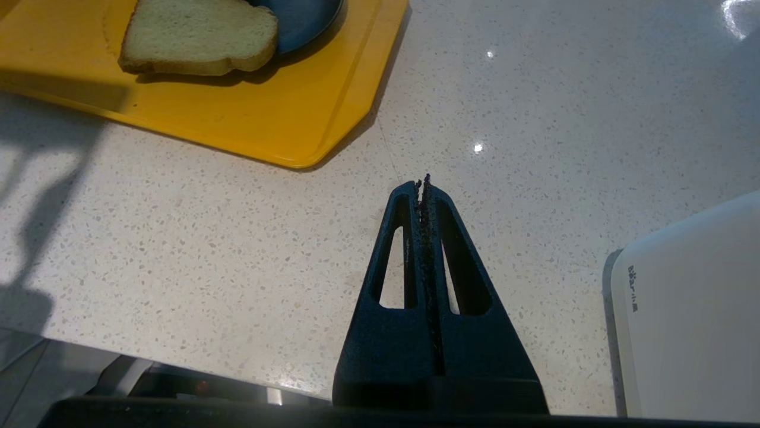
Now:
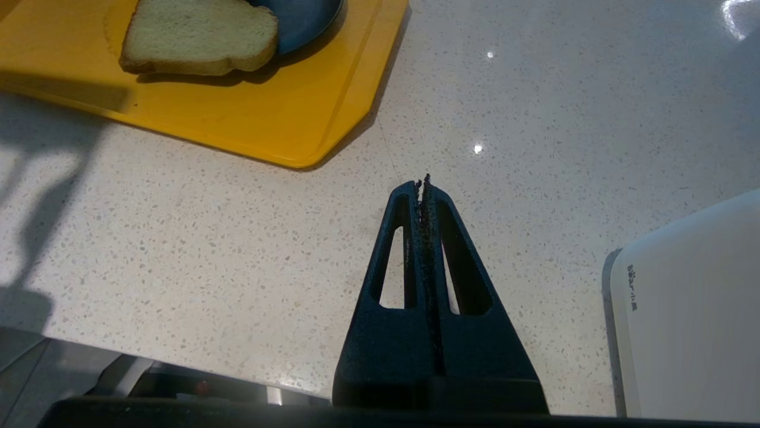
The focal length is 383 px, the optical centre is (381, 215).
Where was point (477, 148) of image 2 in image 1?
[477, 149]
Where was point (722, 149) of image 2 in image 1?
[723, 149]
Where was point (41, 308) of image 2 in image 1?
[40, 309]
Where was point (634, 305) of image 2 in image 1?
[635, 306]
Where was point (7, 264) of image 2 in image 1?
[6, 265]
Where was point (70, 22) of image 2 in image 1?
[69, 22]
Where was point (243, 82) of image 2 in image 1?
[243, 82]
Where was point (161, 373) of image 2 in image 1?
[161, 372]
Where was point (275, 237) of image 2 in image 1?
[275, 238]
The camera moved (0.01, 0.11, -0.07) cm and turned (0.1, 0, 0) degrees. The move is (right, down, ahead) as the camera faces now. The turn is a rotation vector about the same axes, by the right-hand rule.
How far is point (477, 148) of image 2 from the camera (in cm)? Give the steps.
Match in image 1: (477, 149)
Lens distortion: small
Corrected for the turn = (477, 149) rotated by (-0.1, 0, 0) degrees = (477, 150)
Parallax in y = 150 - 148 = 2 px, too small to triangulate
Depth by eye ≈ 35.1 cm
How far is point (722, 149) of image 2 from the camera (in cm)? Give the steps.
Match in image 1: (723, 149)
Lens distortion: small
Corrected for the turn = (723, 149) rotated by (-0.1, 0, 0) degrees = (723, 150)
Parallax in x = 723 - 722 = 1 px, too small to triangulate
Depth by eye ≈ 37.5 cm
